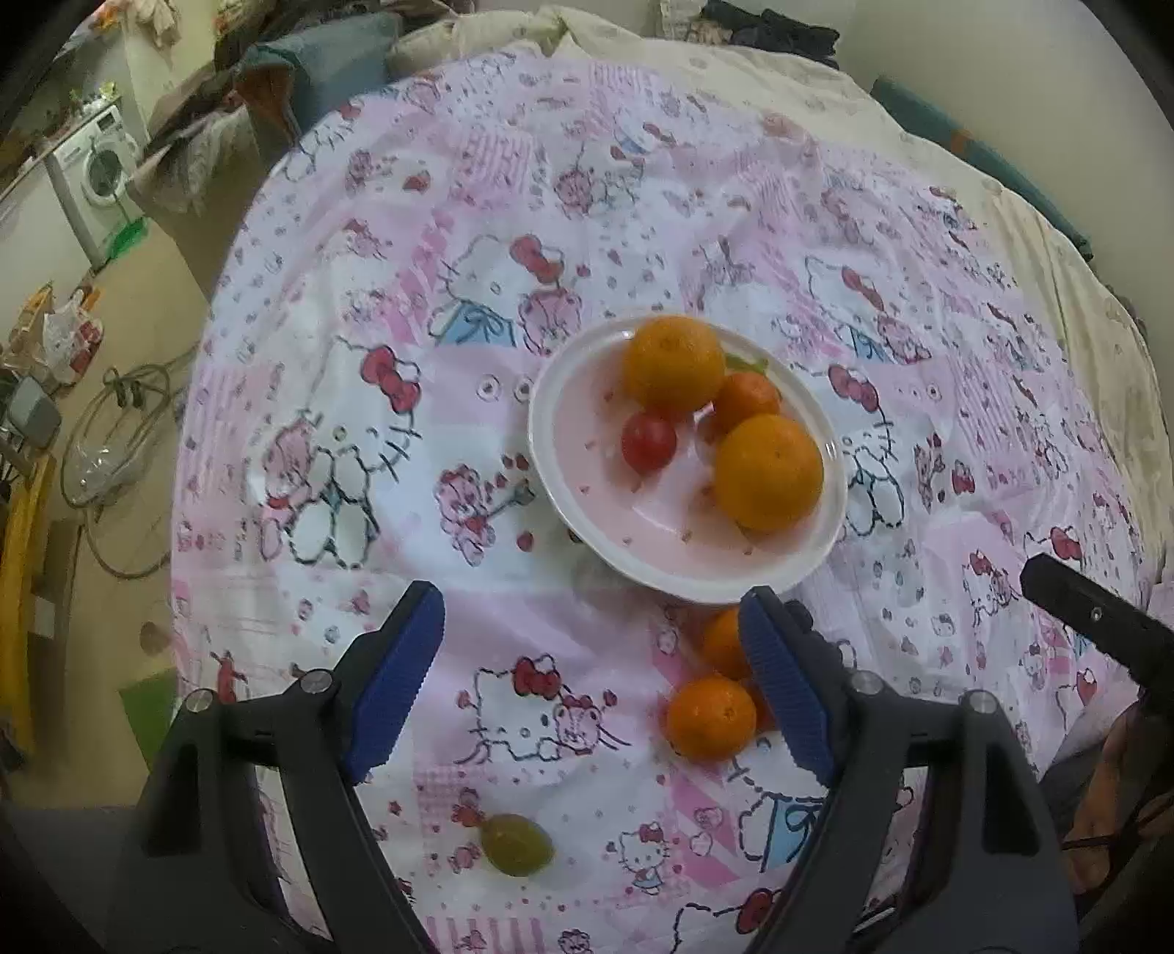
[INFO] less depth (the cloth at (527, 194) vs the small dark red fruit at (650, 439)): The small dark red fruit.
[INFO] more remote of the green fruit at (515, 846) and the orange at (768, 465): The orange.
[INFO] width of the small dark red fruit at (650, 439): 3.1 cm.
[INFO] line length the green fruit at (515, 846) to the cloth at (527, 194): 49.0 cm.
